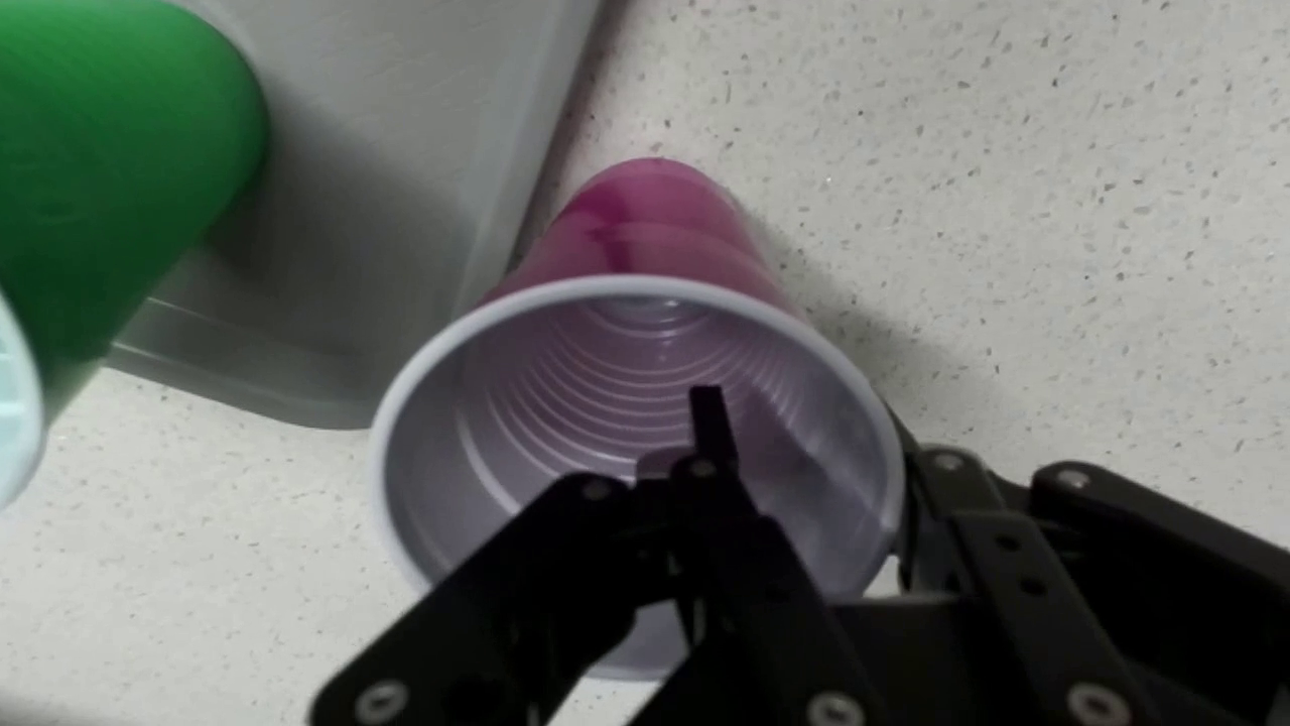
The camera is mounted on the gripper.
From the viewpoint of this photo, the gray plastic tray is 8.3 inches away.
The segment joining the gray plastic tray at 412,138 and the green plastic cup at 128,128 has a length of 3.0 inches.
